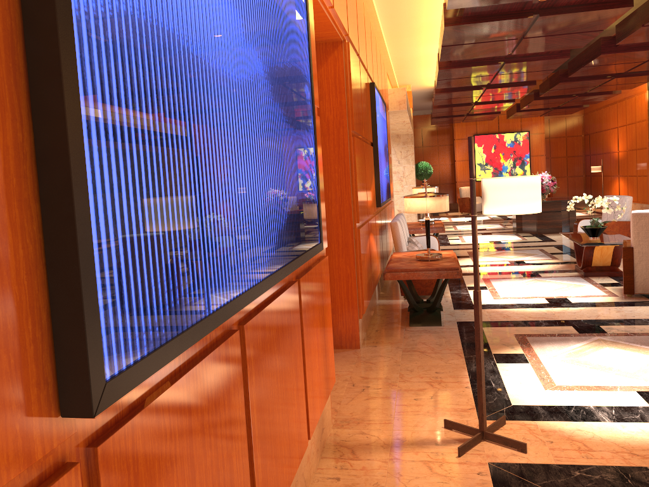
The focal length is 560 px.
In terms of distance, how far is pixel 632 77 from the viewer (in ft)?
39.0

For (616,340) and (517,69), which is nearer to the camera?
(616,340)

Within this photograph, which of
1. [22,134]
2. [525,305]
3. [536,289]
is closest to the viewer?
[22,134]

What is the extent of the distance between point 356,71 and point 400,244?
2.39 meters

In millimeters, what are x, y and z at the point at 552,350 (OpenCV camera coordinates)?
(1841, 1045, 4539)

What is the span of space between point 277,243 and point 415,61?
12.2m

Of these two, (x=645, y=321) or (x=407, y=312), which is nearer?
(x=645, y=321)

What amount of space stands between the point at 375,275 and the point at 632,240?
277 cm

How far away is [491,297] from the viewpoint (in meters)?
6.60

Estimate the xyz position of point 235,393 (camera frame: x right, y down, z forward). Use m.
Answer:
(-0.26, 0.50, 1.64)

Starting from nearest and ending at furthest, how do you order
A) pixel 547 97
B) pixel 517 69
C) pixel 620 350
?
pixel 620 350
pixel 517 69
pixel 547 97

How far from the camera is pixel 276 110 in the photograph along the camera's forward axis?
6.71 ft

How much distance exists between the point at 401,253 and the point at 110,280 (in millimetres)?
5545

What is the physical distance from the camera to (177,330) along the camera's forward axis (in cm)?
117

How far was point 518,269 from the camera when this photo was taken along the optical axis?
8.34m

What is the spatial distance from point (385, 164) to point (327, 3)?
13.2 feet

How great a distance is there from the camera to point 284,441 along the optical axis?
7.04 ft

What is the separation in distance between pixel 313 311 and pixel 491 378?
73.8 inches

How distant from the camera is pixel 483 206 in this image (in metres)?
2.99

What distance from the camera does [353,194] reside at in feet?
15.8

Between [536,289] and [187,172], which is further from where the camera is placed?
[536,289]

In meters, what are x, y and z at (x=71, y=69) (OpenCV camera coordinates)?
(-0.38, -0.23, 0.84)

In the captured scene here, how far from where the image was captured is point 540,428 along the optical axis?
125 inches
